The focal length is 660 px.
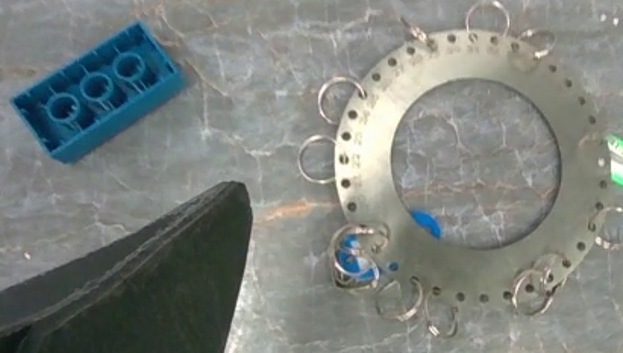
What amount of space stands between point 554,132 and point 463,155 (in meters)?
0.05

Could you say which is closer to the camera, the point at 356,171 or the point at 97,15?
the point at 356,171

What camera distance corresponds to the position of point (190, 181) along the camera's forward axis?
1.056 feet

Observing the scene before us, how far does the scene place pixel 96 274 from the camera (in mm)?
102

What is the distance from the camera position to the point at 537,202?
12.39 inches

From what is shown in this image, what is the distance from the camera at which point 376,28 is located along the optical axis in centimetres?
33.2

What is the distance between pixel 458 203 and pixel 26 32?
8.68 inches

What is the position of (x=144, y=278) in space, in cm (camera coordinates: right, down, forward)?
(-2.4, 1.5, 10.6)

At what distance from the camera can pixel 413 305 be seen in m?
0.31

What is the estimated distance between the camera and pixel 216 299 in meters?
0.14

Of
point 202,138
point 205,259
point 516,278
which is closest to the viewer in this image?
point 205,259

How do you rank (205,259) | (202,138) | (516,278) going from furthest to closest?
(202,138) → (516,278) → (205,259)

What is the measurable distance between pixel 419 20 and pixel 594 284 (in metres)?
0.16

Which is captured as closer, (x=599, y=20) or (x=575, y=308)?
(x=575, y=308)

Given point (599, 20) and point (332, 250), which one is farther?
point (599, 20)

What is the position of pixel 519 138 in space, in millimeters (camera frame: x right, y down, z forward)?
(105, -19, 320)

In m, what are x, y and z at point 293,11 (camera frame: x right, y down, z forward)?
(-0.009, -0.084, 0.334)

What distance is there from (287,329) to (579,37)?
209 mm

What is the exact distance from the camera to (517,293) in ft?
1.00

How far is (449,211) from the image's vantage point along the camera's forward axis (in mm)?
315

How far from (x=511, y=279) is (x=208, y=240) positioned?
0.21 metres

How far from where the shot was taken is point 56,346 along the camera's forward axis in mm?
85

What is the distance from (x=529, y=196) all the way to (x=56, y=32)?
241 mm
